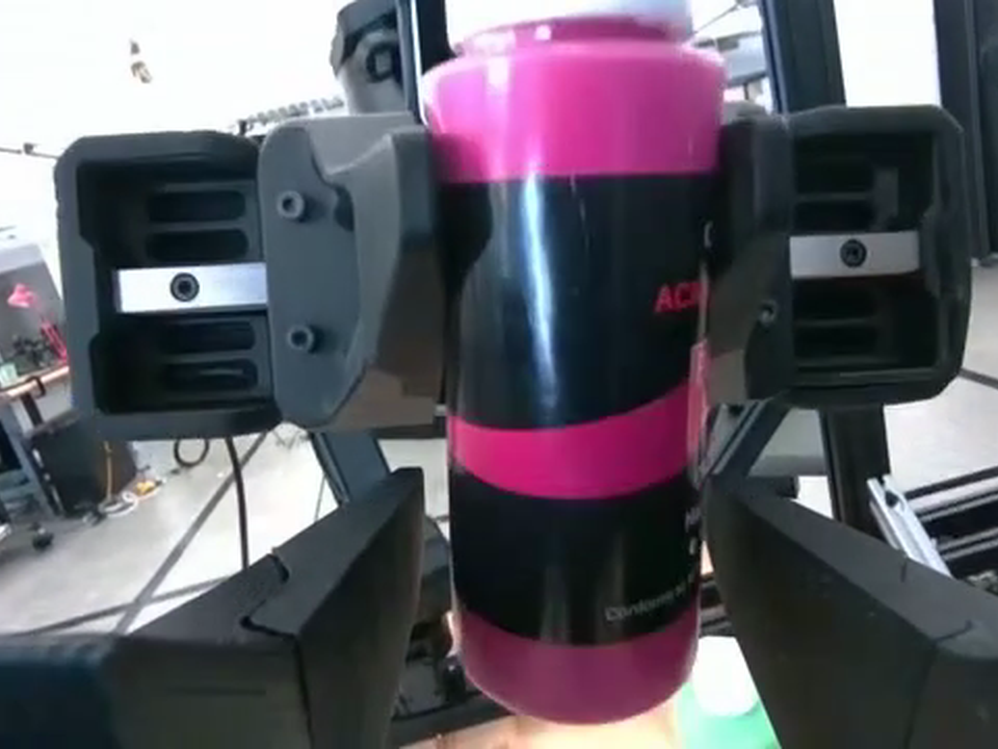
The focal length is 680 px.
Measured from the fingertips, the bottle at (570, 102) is 6.6 centimeters away.
